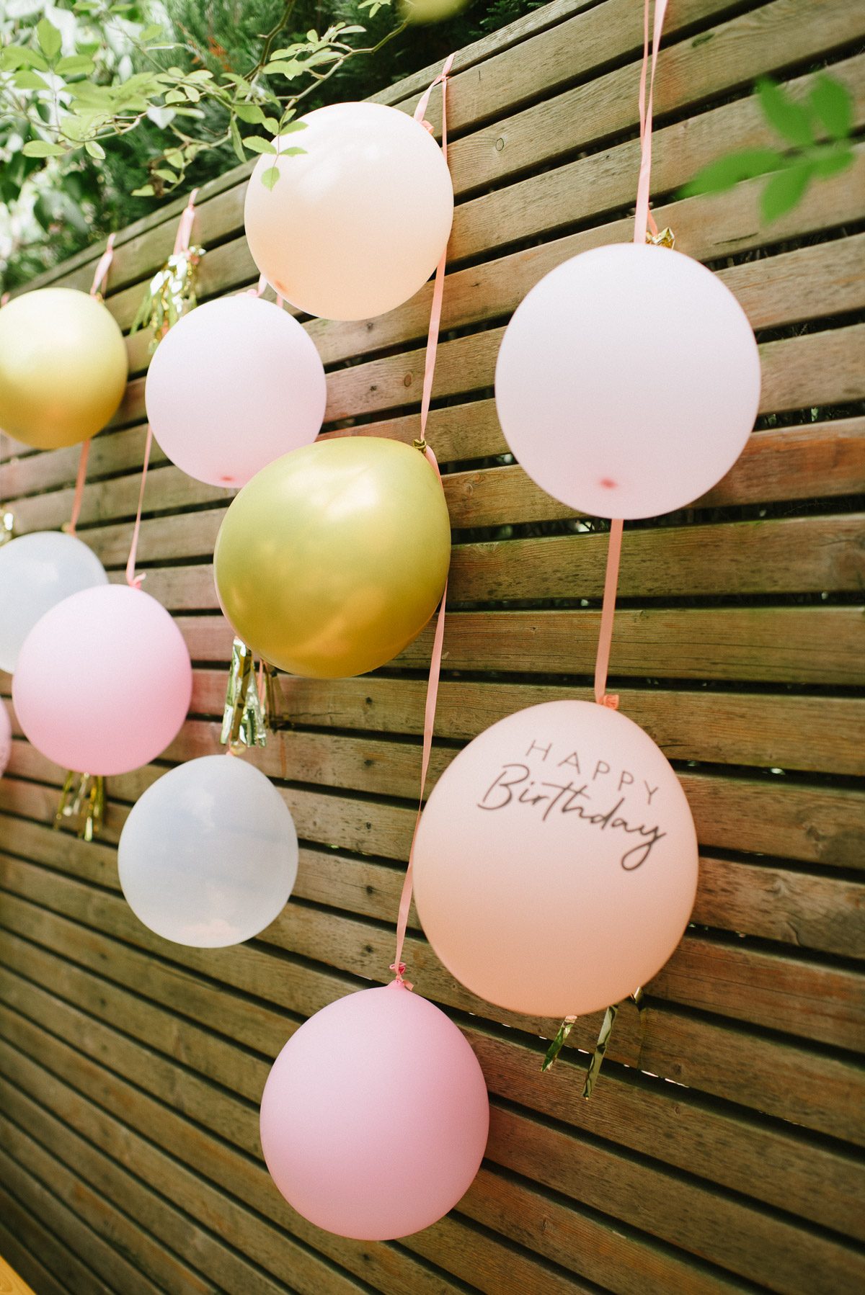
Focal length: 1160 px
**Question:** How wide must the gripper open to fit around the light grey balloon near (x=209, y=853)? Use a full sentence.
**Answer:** The real width of the light grey balloon near (x=209, y=853) is roughly 0.7 feet.

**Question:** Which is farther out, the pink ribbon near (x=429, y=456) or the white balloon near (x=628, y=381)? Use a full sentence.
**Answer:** Comparing the pink ribbon near (x=429, y=456) with the white balloon near (x=628, y=381), the object at greater depth is the pink ribbon.

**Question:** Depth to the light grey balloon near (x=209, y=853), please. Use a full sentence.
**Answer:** The light grey balloon near (x=209, y=853) lies at roughly 4.6 feet from the camera.

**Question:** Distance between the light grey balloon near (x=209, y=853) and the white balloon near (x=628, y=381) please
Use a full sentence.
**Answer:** The vector from the light grey balloon near (x=209, y=853) to the white balloon near (x=628, y=381) has a length of 2.5 feet.

